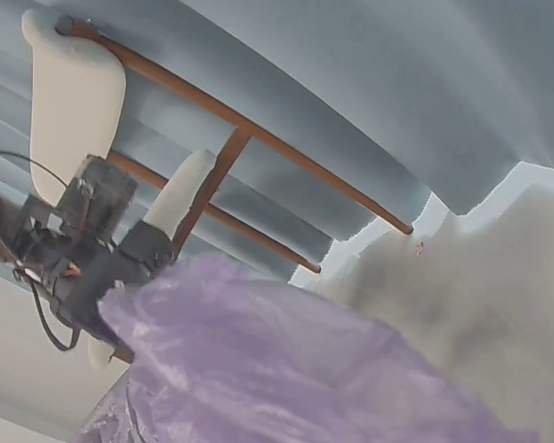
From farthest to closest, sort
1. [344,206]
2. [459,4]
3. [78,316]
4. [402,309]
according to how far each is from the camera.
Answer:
[344,206], [402,309], [459,4], [78,316]

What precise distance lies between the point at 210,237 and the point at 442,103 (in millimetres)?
695

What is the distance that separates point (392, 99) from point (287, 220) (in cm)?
46.2

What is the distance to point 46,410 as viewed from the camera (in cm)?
299.1

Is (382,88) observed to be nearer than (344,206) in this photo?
Yes

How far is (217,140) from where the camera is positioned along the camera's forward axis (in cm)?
73.6

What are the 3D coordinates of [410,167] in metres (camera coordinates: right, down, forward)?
(0.201, -0.089, 0.540)

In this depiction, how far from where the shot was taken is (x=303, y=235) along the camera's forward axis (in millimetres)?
915

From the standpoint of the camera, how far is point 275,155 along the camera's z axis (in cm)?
76.0

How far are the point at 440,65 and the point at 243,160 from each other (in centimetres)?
45.3

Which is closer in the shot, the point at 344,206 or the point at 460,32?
the point at 460,32

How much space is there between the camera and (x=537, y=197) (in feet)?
1.537

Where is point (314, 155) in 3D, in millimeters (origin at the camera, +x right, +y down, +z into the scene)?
(63, -115, 637)

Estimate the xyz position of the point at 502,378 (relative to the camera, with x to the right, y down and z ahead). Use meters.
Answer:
(0.277, 0.188, 0.359)

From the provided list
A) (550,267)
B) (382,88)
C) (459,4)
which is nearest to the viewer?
(459,4)

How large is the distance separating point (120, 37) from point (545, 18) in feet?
1.918

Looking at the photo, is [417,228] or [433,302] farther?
[417,228]

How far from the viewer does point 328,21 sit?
1.462ft

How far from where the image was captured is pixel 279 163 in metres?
0.774

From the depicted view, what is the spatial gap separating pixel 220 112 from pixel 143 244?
0.381 metres

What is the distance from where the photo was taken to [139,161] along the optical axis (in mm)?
840

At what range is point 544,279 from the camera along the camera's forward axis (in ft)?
1.262

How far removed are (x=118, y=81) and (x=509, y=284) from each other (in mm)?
700
